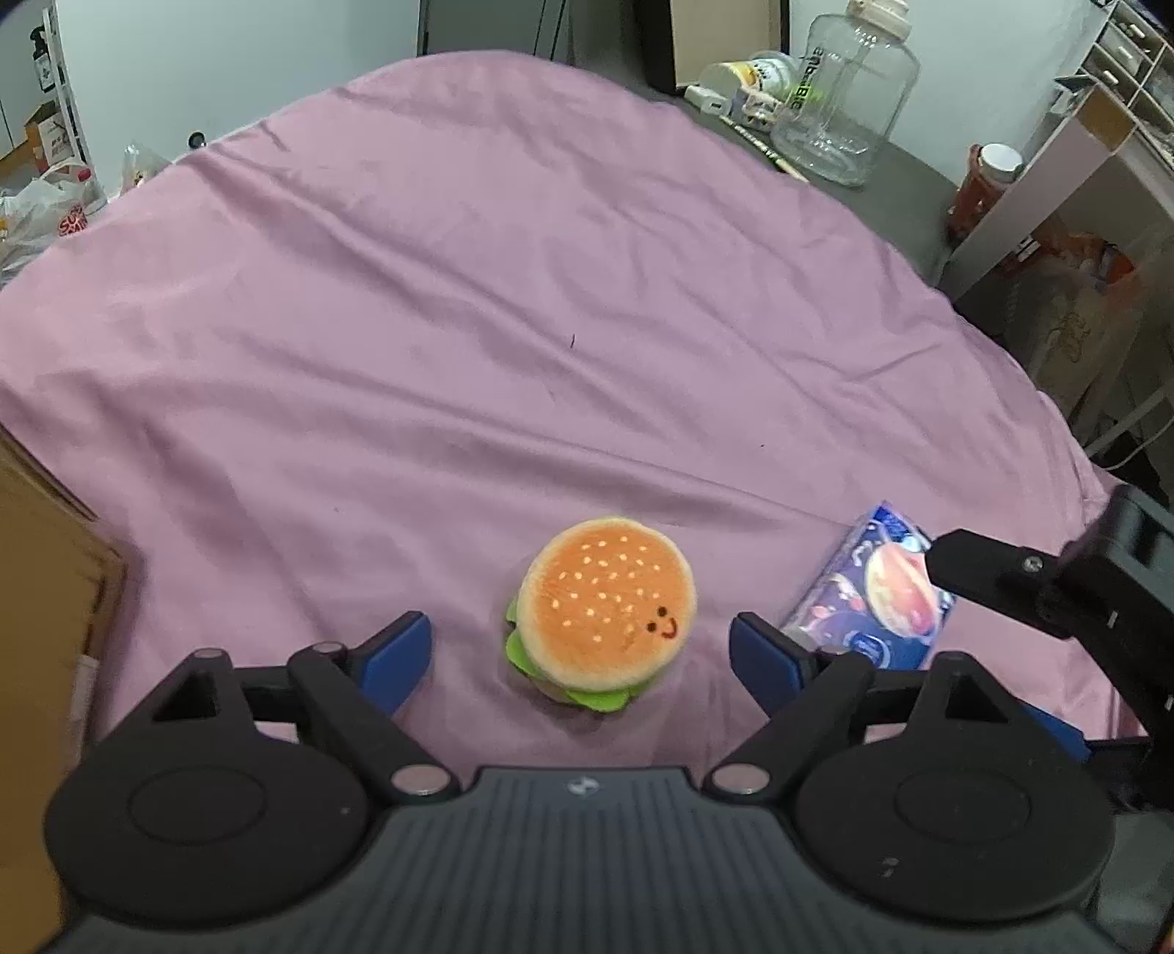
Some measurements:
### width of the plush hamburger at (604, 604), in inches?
1.7 inches

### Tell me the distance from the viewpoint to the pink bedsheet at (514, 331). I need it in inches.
8.3 inches

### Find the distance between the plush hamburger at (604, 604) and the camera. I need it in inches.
5.4 inches

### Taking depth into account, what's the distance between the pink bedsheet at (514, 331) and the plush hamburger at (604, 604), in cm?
12.4 centimeters

